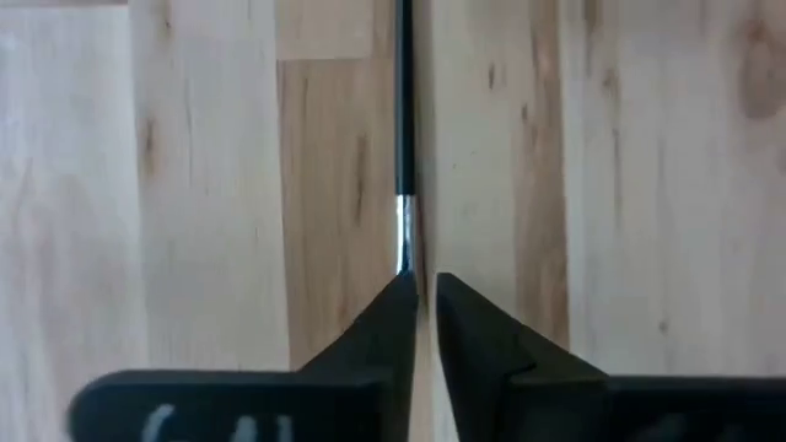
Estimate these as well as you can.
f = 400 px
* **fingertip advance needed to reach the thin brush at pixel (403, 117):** 30mm
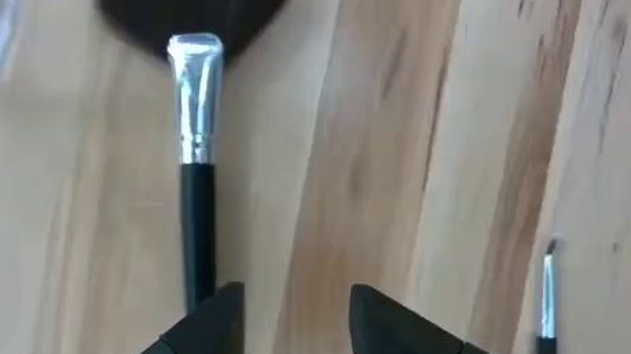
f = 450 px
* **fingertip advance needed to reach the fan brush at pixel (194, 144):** 62mm
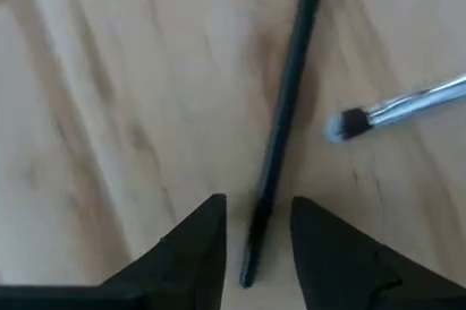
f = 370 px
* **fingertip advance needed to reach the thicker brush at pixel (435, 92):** 9mm
